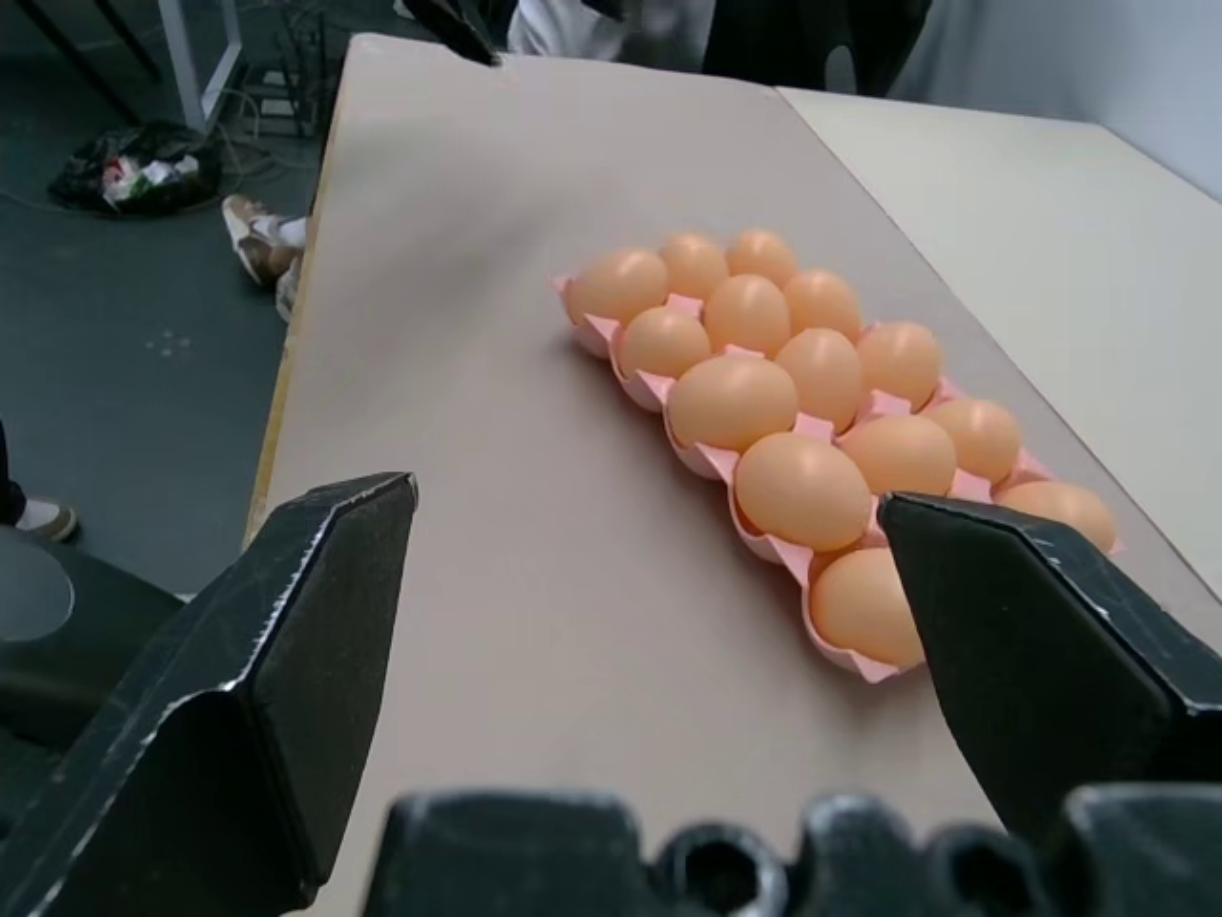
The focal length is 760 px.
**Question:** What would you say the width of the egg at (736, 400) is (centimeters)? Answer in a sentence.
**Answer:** The real width of the egg at (736, 400) is roughly 4.8 cm.

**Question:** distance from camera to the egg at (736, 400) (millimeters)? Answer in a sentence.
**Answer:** The egg at (736, 400) sits 274 mm from the camera.

